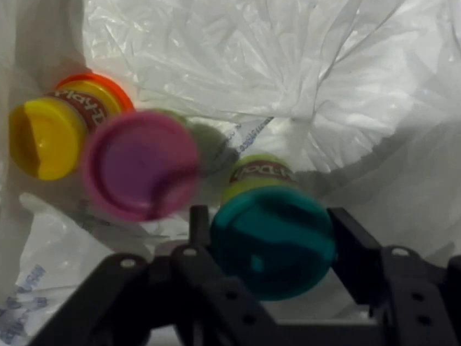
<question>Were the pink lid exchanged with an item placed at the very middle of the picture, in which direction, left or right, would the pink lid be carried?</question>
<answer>right</answer>
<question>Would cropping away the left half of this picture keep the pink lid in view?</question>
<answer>no</answer>
